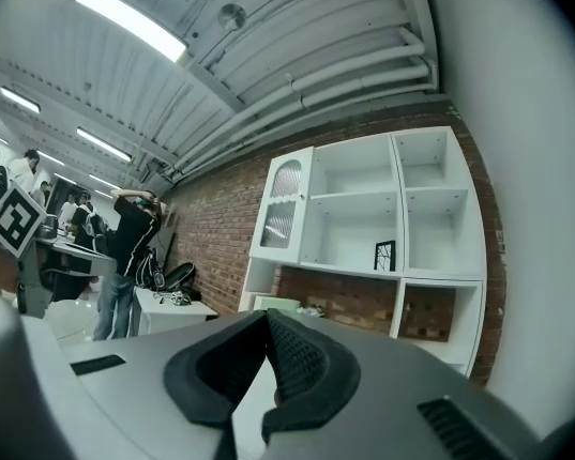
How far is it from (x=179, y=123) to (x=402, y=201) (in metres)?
2.729

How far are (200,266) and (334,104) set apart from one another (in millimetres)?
2008

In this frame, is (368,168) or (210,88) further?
(210,88)

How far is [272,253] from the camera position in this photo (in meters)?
0.767

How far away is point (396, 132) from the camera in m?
0.631

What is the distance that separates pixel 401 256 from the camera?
512 mm

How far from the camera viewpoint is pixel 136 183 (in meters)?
3.335

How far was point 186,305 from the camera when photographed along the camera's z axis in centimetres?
116.4

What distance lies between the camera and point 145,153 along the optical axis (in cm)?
240.8

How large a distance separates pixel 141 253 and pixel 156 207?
1.607 feet

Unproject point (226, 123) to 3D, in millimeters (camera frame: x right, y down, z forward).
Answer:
(-601, -1093, 1402)

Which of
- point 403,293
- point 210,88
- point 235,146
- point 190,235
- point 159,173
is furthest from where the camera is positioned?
point 159,173

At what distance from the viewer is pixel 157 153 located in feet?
7.373

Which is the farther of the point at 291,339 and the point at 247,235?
the point at 247,235

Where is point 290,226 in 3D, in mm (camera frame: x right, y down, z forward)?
(16, -18, 772)

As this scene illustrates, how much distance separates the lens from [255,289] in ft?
2.839

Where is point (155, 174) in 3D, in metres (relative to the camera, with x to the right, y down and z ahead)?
(-2.797, -1.197, 2.723)

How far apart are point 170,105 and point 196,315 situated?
246.2 centimetres

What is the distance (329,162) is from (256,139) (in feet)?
3.376

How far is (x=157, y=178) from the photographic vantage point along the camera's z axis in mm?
2825

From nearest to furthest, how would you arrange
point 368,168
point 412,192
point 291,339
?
point 291,339 → point 412,192 → point 368,168

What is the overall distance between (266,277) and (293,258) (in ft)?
1.088

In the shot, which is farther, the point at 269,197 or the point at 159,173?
the point at 159,173
